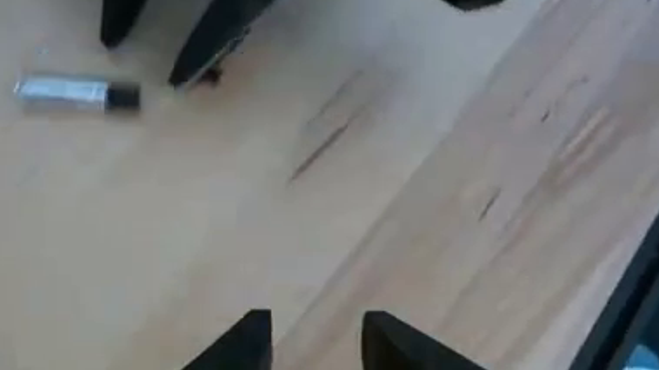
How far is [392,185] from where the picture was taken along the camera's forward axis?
0.748 feet

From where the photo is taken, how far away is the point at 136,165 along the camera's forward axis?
0.19m

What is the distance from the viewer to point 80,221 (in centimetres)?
18.0

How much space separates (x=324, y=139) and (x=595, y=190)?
4.96 inches

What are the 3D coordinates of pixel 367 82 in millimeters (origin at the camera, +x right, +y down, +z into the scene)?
(14, -41, 239)

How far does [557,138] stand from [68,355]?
21.9cm

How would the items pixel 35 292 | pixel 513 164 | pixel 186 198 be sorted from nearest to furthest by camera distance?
pixel 35 292, pixel 186 198, pixel 513 164

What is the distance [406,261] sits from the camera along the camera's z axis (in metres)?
0.22

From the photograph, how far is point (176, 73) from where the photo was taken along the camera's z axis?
0.20 m

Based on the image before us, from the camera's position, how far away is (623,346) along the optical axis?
24.2cm

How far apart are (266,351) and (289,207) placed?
125mm

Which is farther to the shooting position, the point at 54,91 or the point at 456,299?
the point at 456,299

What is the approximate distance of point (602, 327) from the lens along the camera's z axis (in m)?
0.24

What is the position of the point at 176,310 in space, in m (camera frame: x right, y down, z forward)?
(-0.052, 0.042, 0.183)

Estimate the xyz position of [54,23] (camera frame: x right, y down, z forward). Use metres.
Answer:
(-0.100, -0.059, 0.198)

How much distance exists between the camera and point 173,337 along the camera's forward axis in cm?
18.0

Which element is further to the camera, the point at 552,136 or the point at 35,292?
the point at 552,136

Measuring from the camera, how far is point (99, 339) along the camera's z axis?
17.2 cm

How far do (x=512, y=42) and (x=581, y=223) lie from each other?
86mm

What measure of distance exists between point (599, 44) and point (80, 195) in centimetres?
24.6

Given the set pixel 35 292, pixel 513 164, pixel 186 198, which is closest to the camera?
pixel 35 292

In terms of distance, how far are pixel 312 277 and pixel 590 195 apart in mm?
135

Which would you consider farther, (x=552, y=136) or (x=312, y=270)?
(x=552, y=136)
